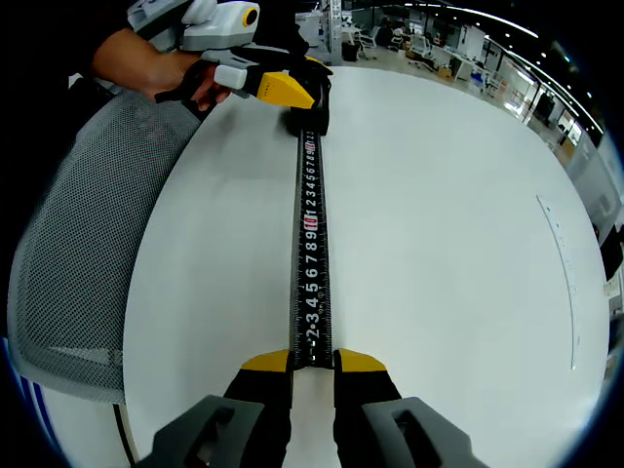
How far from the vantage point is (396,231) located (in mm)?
160

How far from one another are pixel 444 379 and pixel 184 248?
0.804 ft

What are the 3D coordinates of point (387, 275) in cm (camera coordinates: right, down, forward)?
(5.4, 2.0, 14.6)

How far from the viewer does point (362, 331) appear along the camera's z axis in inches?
5.15

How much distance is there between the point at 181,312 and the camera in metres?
0.14

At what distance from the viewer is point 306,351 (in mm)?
102

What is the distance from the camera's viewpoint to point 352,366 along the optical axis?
3.25 inches

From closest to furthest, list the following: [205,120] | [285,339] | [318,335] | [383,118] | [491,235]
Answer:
1. [318,335]
2. [285,339]
3. [491,235]
4. [383,118]
5. [205,120]

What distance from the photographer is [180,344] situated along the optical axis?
0.13 meters

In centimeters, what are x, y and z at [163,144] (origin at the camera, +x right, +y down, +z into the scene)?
(-24.3, -16.6, 23.2)

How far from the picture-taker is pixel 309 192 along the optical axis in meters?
0.15

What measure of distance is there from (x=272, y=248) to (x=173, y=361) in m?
0.13

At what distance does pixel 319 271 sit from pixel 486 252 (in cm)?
16.3

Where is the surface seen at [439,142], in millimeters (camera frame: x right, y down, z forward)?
(163, -139, 210)

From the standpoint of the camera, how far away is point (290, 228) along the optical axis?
0.543ft

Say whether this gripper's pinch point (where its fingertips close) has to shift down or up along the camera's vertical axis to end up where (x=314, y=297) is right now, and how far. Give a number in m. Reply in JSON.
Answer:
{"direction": "up", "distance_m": 0.033}

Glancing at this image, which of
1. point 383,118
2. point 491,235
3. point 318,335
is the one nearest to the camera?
point 318,335

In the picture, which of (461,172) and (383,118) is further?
(383,118)

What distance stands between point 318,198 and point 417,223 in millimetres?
88

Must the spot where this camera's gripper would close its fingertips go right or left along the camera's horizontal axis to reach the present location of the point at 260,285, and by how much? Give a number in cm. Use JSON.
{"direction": "left", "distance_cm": 4.4}

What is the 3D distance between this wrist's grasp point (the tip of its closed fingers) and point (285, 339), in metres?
0.03

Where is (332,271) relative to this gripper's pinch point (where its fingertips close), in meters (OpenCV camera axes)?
(0.009, -0.045, 0.024)

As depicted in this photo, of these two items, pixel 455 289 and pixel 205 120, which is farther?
pixel 205 120

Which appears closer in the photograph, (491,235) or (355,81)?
(491,235)

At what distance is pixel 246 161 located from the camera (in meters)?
0.20

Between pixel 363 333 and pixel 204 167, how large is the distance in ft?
0.79

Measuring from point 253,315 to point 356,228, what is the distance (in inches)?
4.05
